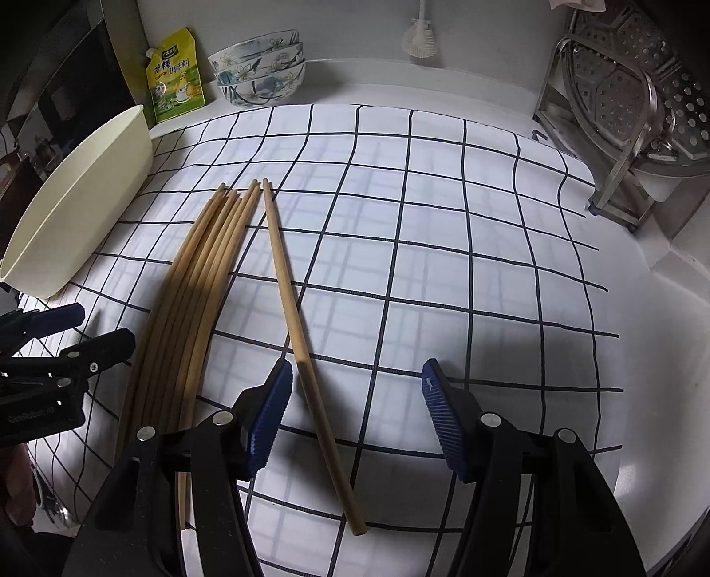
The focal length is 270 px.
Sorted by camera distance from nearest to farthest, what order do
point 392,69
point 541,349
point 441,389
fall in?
point 441,389, point 541,349, point 392,69

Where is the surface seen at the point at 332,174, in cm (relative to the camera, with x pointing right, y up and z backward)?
(-1.9, 10.1, -19.8)

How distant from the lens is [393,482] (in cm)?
10.5

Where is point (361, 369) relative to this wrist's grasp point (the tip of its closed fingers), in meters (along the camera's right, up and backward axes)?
(0.001, 0.004, -0.002)

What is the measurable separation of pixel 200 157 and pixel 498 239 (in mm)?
291

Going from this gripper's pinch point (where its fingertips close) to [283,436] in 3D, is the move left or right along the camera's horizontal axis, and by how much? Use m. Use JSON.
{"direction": "left", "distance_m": 0.036}

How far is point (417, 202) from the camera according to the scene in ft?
0.592

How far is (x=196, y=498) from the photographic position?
43 millimetres

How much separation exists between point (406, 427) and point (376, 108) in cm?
24.4

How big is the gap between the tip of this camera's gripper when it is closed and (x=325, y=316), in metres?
0.037

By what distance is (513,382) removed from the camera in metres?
0.122

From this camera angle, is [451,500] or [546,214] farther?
[546,214]

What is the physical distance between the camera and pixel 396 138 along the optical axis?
0.202 meters

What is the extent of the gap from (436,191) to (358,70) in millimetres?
280

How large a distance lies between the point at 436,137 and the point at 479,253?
11.4 centimetres

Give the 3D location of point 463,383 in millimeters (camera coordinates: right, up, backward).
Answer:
(53, -40, -124)

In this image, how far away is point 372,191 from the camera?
7.34 inches

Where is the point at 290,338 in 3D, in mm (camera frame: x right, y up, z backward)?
(-34, -18, -138)

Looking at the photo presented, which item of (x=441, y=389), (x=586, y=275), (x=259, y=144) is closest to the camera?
(x=441, y=389)

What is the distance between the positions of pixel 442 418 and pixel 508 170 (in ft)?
0.681

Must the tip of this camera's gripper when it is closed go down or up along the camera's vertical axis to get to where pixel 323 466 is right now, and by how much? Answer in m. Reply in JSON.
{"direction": "down", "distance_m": 0.040}

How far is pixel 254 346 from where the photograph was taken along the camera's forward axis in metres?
0.138

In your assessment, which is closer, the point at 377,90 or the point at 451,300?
the point at 451,300

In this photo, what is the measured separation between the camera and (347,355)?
0.441ft

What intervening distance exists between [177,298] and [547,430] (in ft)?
0.763

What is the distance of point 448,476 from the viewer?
4.11 inches

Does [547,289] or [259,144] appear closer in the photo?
[547,289]
